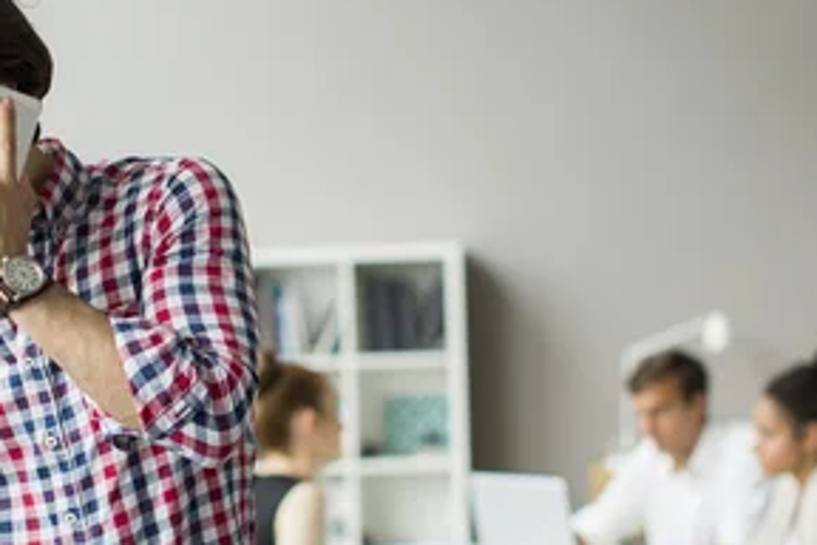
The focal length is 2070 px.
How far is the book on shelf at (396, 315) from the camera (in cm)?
790.2
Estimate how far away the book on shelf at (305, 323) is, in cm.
793.0
